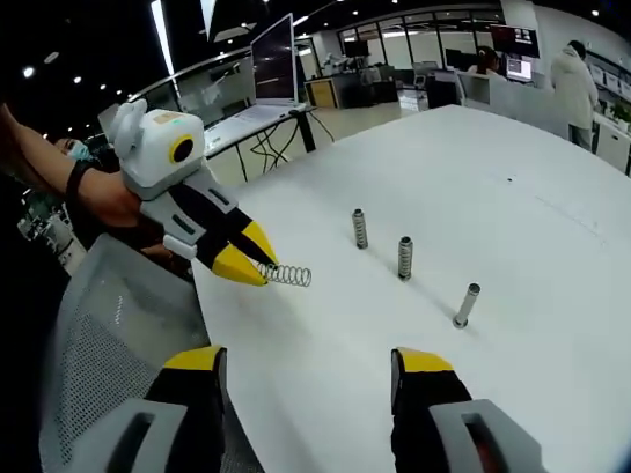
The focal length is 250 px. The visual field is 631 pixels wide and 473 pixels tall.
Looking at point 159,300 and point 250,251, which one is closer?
point 250,251

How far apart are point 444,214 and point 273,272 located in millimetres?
278

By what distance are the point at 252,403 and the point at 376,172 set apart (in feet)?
1.52

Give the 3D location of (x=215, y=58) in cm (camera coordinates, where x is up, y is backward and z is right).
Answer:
(438.1, -443.6, -233.8)

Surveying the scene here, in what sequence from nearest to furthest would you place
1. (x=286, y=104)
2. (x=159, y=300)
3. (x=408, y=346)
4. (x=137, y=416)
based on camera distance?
(x=137, y=416), (x=408, y=346), (x=159, y=300), (x=286, y=104)

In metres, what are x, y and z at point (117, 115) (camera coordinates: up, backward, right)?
(0.098, -0.126, -0.152)

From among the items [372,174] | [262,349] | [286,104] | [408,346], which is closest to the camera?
[408,346]

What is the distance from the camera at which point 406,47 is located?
4.21m

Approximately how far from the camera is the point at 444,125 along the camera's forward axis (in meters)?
0.68

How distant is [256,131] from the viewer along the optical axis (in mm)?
505

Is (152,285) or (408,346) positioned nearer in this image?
(408,346)

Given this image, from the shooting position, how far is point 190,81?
4.50 m

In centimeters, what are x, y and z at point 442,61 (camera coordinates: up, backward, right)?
(407.6, -404.3, 300.4)

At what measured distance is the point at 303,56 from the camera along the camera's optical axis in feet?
15.76

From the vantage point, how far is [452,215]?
1.112 ft

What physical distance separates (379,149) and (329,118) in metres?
4.03

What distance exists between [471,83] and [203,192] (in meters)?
2.33

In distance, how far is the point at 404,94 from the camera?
4511 mm

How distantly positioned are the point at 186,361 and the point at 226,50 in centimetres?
666.1

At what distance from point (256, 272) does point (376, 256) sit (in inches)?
6.76

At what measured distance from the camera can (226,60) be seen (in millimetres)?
4554

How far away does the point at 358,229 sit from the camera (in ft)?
1.02
